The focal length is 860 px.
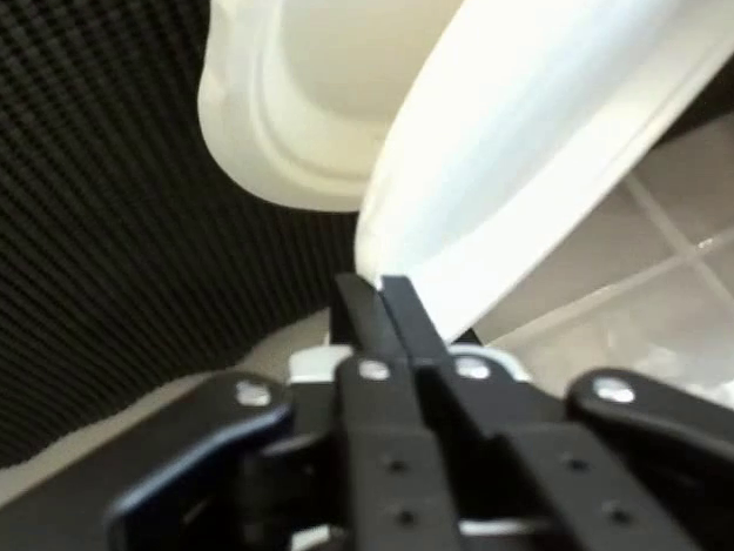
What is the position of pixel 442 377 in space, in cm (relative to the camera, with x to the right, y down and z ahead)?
(1.0, 1.5, 13.0)

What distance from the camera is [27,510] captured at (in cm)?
9.2

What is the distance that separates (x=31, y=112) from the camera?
203mm

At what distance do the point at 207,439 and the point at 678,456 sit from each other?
0.06 metres

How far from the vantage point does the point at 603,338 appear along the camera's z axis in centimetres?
43.9

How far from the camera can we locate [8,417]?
36.0cm

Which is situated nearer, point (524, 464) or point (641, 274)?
point (524, 464)

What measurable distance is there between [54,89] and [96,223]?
69 mm

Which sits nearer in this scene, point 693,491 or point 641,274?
point 693,491

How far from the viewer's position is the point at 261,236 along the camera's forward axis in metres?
0.33

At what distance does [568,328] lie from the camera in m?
0.44

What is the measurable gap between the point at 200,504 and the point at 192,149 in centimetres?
16.2

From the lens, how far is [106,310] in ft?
1.03

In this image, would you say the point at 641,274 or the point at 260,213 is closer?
the point at 260,213

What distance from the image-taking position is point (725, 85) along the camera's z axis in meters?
0.44

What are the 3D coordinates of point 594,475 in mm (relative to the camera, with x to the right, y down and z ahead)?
(25, 22, 102)

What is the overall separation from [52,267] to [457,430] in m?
0.19

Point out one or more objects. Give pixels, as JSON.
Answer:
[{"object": "white plate", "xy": [558, 95]}]
